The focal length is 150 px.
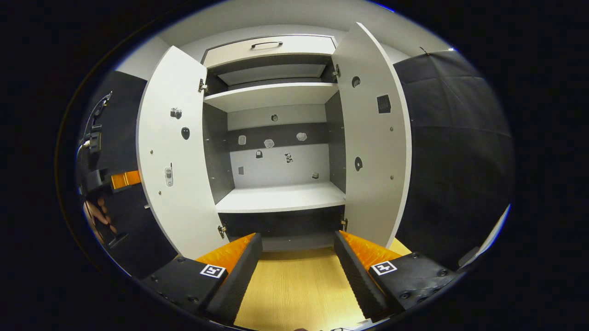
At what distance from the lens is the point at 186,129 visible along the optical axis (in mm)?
331

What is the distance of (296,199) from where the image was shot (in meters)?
0.56

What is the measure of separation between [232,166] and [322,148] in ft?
1.61

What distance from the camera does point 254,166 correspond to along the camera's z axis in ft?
2.47

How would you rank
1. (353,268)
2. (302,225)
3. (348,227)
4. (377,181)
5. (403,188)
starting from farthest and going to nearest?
1. (302,225)
2. (348,227)
3. (377,181)
4. (403,188)
5. (353,268)

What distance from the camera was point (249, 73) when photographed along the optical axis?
54.7cm

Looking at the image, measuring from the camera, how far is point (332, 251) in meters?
0.61

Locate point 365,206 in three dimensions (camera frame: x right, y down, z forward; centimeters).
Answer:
(19.1, 11.6, 35.7)

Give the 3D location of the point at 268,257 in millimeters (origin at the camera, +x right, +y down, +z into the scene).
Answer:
(-136, 497, 594)

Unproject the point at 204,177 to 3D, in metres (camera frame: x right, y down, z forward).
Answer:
(-0.311, 0.034, 0.437)

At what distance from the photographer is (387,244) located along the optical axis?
9.36 inches

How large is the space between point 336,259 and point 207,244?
0.56 m

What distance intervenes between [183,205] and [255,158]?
482mm

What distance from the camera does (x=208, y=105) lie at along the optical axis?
469mm

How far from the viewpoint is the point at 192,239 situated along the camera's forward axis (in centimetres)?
32.2

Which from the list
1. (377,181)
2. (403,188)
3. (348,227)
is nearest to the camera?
(403,188)

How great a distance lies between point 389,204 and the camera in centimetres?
24.7

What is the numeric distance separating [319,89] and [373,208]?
49.8 centimetres

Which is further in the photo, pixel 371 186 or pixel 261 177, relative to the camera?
pixel 261 177

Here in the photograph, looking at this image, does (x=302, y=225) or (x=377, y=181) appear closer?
(x=377, y=181)

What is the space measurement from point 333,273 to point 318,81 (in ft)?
3.59

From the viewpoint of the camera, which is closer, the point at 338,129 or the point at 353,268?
the point at 353,268

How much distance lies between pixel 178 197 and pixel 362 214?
0.52 metres
